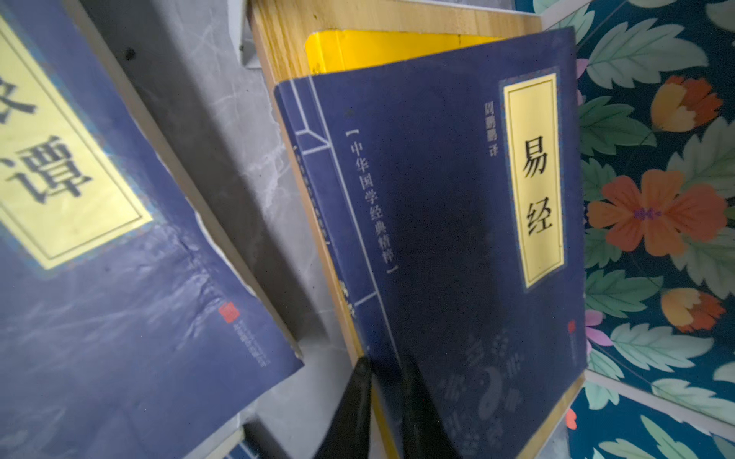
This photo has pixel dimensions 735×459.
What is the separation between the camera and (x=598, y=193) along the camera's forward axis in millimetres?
249

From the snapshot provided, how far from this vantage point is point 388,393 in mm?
93

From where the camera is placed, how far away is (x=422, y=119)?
0.313 feet

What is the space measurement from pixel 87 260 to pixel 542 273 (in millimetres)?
187

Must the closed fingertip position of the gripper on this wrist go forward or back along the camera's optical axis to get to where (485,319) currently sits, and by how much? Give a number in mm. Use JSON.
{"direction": "forward", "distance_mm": 24}

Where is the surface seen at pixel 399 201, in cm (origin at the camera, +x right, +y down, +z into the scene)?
(0.6, -0.7, 9.3)

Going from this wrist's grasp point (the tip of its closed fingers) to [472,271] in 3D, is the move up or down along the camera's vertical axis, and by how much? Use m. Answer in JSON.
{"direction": "up", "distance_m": 0.030}

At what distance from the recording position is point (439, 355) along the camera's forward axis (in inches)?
4.16

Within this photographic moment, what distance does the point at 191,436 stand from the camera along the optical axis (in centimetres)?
10.1

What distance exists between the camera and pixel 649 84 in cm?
20.5

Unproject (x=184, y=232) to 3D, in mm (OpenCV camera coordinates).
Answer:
(-71, 4, 92)

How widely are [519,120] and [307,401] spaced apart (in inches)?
6.68

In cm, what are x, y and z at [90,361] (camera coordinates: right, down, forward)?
(-9.7, 4.3, 8.5)

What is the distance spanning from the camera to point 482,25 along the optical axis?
0.495 feet

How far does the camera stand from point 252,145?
0.400 feet

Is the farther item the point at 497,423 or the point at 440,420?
the point at 497,423

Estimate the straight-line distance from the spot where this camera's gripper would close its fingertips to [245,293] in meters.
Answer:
0.060

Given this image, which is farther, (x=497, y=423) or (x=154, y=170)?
(x=497, y=423)

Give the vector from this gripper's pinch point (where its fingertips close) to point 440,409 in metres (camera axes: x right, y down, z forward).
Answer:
(0.024, 0.022, 0.012)

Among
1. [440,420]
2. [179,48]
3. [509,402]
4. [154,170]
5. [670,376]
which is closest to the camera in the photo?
[440,420]

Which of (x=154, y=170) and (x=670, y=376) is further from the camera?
(x=670, y=376)

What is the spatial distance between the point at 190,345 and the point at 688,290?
351 mm

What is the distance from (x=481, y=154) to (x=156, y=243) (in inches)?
5.00

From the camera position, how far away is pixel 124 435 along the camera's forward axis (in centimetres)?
9.1

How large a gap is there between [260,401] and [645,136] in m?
0.326

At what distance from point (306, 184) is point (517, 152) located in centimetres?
9.7

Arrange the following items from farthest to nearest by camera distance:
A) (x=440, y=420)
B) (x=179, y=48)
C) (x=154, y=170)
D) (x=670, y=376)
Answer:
(x=670, y=376)
(x=179, y=48)
(x=154, y=170)
(x=440, y=420)
